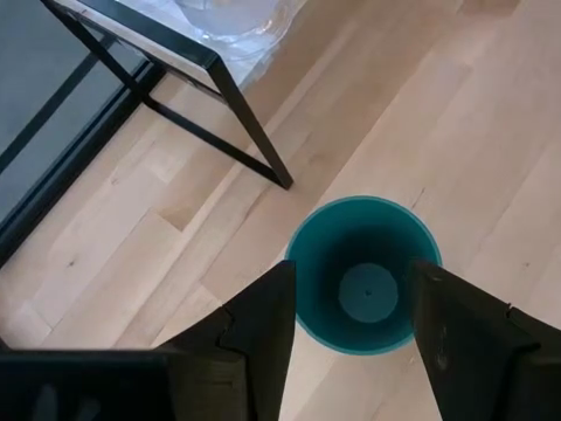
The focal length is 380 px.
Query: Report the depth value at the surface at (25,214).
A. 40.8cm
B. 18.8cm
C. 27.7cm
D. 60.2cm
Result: A
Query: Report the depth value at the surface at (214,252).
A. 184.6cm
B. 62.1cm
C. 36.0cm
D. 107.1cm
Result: C
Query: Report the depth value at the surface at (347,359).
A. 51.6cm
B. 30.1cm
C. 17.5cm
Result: B
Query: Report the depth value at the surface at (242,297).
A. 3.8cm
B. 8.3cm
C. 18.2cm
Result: B
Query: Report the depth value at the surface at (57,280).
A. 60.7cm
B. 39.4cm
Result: B
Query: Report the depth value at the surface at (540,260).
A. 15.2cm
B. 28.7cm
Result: B
